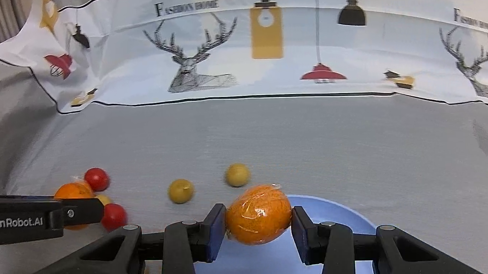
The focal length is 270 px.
The estimated width of the small yellow fruit located at (236,174) is 1 in.
Measured from the camera, the closer of the orange fruit located at (260,214) and the red tomato located at (95,176) is the orange fruit.
